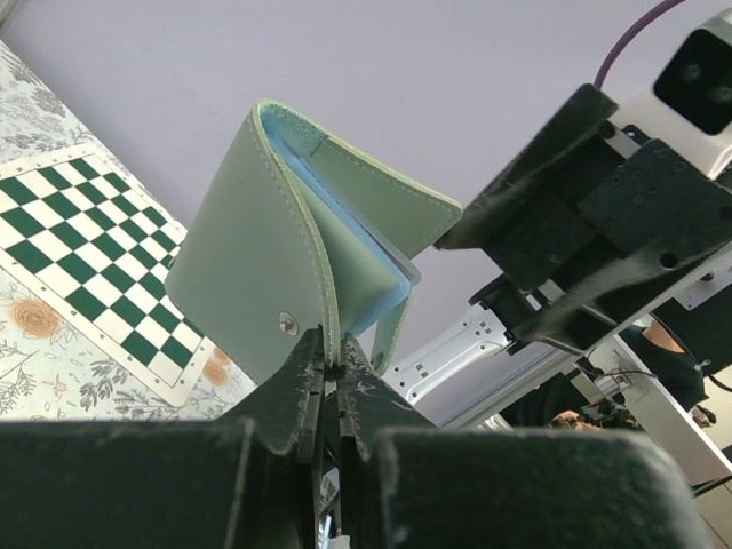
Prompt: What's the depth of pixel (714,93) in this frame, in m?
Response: 0.244

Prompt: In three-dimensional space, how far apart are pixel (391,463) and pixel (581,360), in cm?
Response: 112.1

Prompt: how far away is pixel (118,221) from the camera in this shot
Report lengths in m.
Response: 0.659

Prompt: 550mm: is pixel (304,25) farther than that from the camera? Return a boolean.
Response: true

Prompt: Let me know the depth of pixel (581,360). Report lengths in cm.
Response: 104.8

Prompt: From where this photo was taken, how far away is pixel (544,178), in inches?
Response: 10.4

